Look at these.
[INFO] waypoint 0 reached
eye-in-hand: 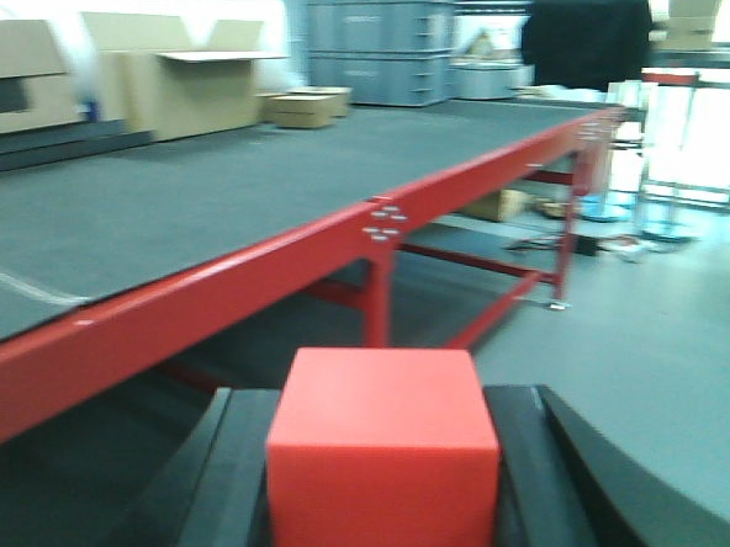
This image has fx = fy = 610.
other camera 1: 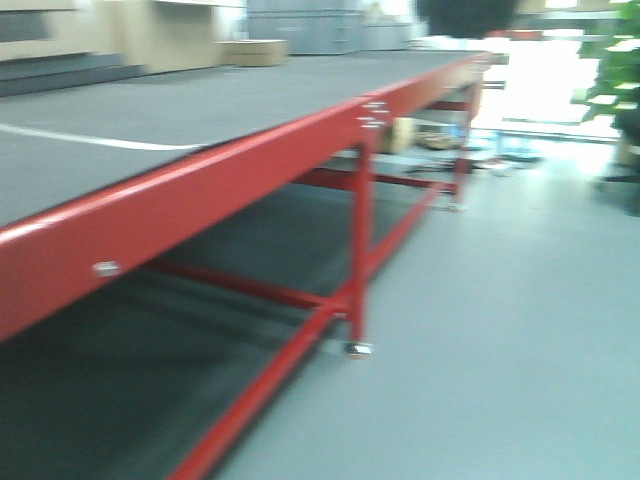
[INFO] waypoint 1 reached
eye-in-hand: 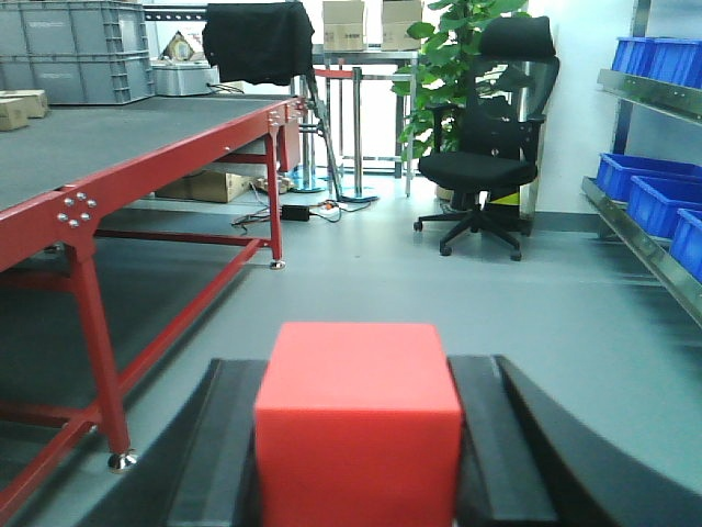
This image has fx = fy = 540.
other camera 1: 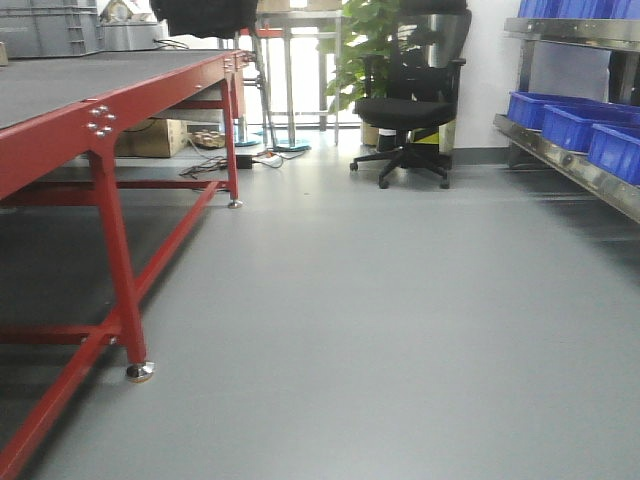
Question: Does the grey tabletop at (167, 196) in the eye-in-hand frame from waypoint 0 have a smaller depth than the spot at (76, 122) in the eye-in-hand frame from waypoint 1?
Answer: yes

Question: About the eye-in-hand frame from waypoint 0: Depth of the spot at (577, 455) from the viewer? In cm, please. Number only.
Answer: 6.3

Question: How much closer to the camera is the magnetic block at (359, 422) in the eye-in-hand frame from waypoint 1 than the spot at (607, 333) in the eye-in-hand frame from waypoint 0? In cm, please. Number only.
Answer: 214.9

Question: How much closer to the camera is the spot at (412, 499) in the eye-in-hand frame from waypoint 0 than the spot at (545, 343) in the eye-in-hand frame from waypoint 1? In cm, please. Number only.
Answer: 213.7

